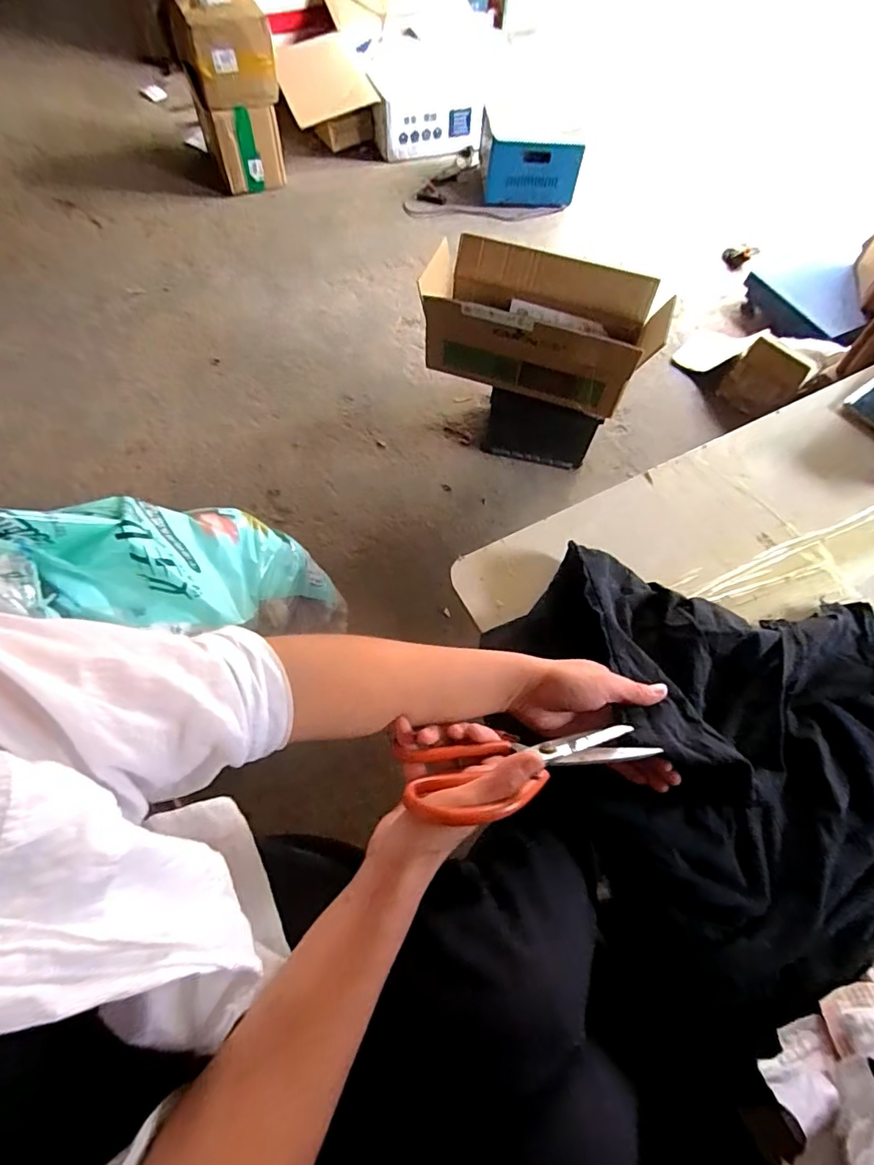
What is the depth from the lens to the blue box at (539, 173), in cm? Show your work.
Opposite edges: (482, 169), (580, 169)
Real span across the line of sight ≈ 27.1 cm
Span in the image = 580 − 482 = 98 px
Focal length ≈ 520 px
Distance = focal length × real span ÷ span in the image = 520 × 27.1 ÷ 98 = 143.8 cm
